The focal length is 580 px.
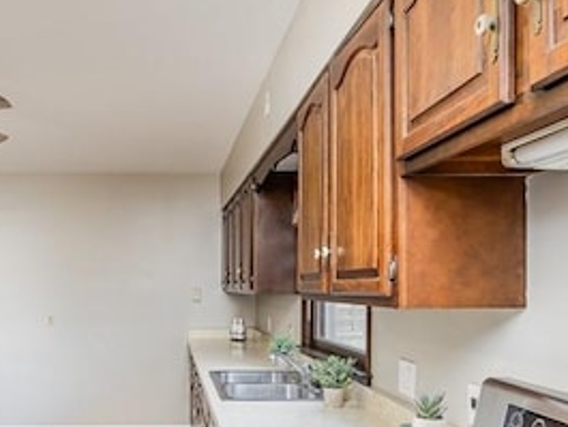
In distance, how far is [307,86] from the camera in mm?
2186

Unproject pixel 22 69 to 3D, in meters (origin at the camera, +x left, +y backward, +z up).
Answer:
(1.29, -2.79, 0.70)

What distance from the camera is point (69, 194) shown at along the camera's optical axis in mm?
5267

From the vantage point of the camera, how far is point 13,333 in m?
5.01

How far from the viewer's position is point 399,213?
1302 millimetres

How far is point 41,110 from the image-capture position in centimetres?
344

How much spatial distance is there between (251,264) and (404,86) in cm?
244

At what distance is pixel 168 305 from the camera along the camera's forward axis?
5.27 m

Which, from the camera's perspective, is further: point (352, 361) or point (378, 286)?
point (352, 361)

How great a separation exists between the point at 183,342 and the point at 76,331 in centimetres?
101

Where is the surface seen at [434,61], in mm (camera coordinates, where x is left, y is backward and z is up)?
(-249, -1143, 258)

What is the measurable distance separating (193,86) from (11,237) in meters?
2.94

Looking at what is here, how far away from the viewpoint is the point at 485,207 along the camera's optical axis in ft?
4.47

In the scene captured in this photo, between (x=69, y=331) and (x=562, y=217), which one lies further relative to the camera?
(x=69, y=331)

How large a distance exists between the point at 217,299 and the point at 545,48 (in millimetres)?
4694

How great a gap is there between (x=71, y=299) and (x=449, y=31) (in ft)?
15.6

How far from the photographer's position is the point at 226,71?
3.02 metres

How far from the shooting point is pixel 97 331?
16.9 feet

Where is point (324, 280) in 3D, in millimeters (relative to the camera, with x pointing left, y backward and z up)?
(-107, -1750, -202)

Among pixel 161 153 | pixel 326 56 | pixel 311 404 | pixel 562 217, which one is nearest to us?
pixel 562 217

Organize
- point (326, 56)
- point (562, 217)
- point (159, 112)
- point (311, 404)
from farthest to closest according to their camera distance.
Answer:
point (159, 112), point (311, 404), point (326, 56), point (562, 217)

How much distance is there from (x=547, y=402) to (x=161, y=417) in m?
4.59

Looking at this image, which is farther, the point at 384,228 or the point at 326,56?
the point at 326,56
